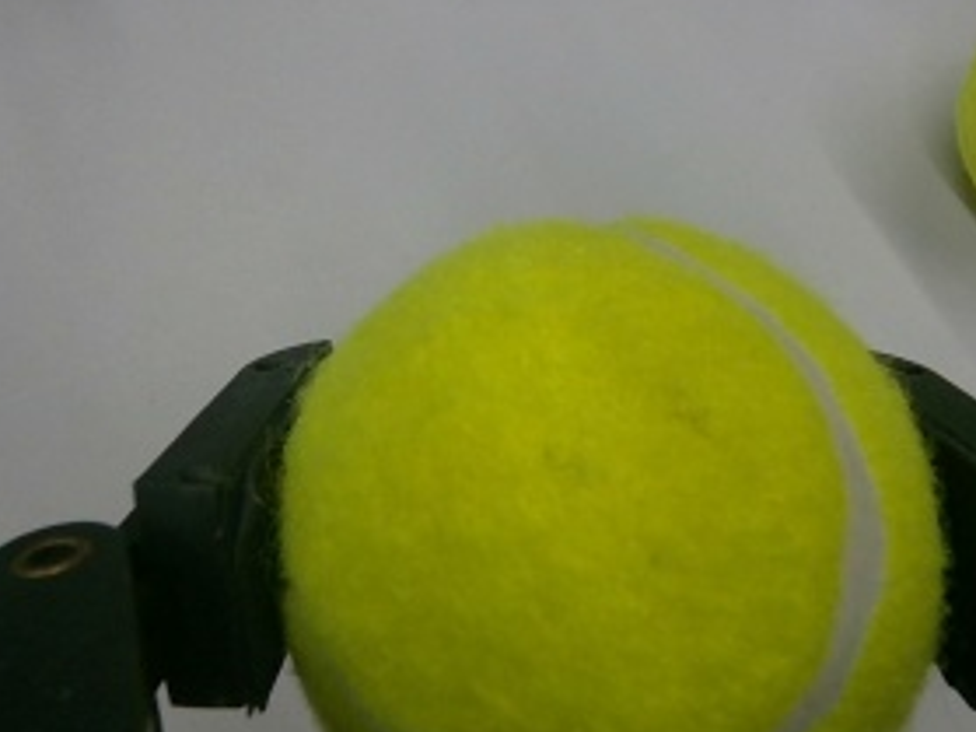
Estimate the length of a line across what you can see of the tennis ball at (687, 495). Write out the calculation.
True size ~ 6.1 cm
Endpoints: (285, 495), (932, 495)
Size in the image = 932 - 285 = 647 px
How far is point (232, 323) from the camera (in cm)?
18.3
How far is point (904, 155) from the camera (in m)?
0.209
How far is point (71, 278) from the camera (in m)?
0.186
